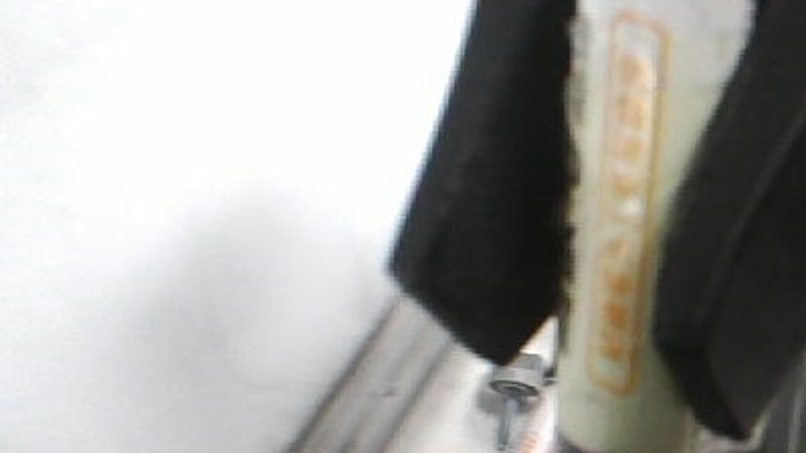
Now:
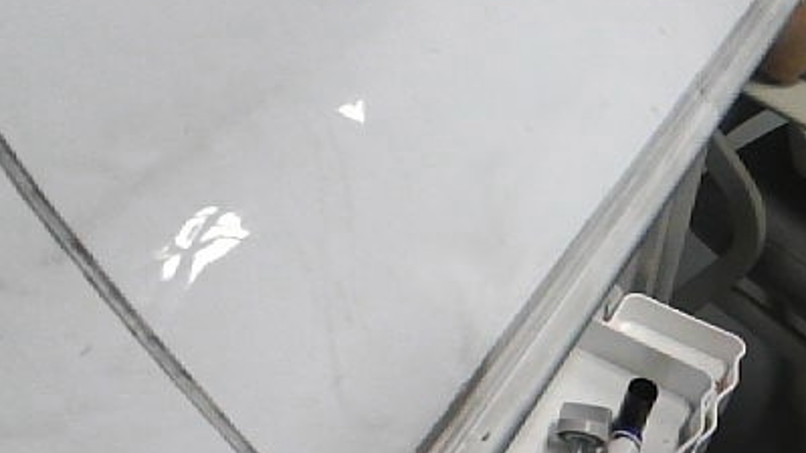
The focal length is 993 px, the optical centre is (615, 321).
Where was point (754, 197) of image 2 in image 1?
hidden
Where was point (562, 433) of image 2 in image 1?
[493, 383]
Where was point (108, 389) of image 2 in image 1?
out of view
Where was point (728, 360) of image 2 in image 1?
hidden
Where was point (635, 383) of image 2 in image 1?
hidden
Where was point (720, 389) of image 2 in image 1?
hidden
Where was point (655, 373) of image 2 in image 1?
hidden
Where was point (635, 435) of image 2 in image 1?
hidden
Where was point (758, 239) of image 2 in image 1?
hidden
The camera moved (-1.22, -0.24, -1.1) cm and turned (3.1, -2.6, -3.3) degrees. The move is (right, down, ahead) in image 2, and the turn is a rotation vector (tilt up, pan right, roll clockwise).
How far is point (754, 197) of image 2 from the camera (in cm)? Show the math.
Same point in image 1: hidden, so can't triangulate
Depth: about 96.6 cm
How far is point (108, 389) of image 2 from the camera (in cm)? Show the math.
Same point in image 1: out of view, so can't triangulate
Depth: about 19.6 cm
